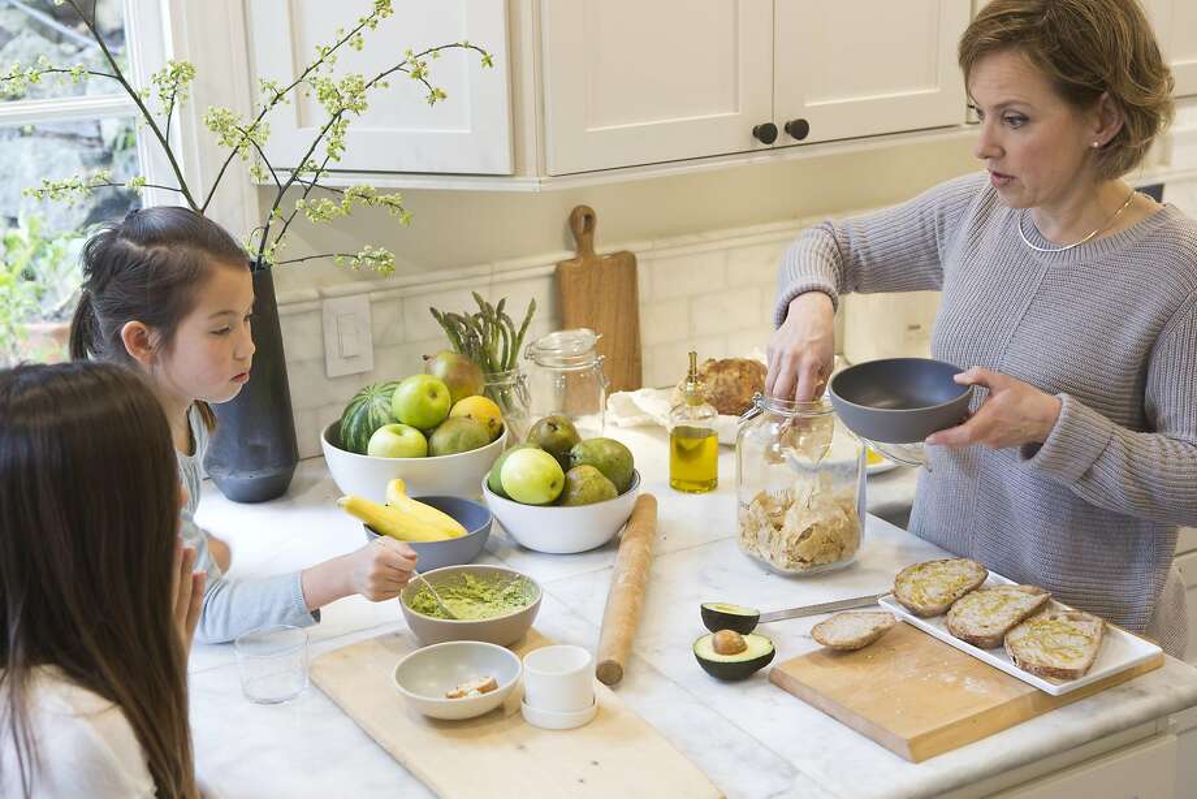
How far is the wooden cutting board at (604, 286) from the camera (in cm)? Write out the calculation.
Edge pixels: (577, 205), (636, 388)
Real span ≈ 38.0 cm
Span in the image = √((636 - 577)² + (388 - 205)²) = 192 px
Focal length ≈ 1330 px
Distance from the camera = focal length · real span / span in the image = 1330 · 38.0 / 192 = 263.2 cm
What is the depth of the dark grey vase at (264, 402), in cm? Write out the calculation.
Edge pixels: (268, 264), (233, 502)
Real span ≈ 38.5 cm
Span in the image = √((268 - 233)² + (502 - 264)²) = 241 px
Distance from the camera = focal length · real span / span in the image = 1330 · 38.5 / 241 = 212.5 cm
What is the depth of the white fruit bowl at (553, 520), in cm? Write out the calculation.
Edge pixels: (484, 499), (638, 493)
Real span ≈ 22.6 cm
Span in the image = √((638 - 484)² + (499 - 493)²) = 154 px
Distance from the camera = focal length · real span / span in the image = 1330 · 22.6 / 154 = 195.2 cm
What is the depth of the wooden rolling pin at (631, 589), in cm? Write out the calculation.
Edge pixels: (650, 494), (606, 685)
Real span ≈ 25.9 cm
Span in the image = √((650 - 606)² + (685 - 494)²) = 196 px
Distance from the camera = focal length · real span / span in the image = 1330 · 25.9 / 196 = 175.8 cm
